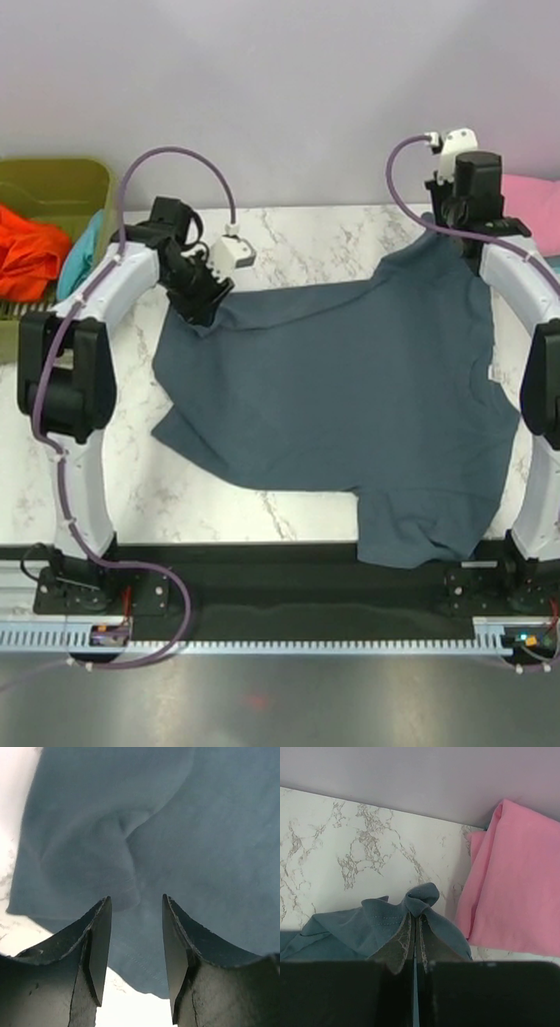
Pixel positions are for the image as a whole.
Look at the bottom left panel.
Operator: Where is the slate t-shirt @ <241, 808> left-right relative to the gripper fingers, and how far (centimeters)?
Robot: 7.6 cm to the right or so.
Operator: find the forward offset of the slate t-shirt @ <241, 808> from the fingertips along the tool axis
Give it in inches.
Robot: 2.9 in forward.
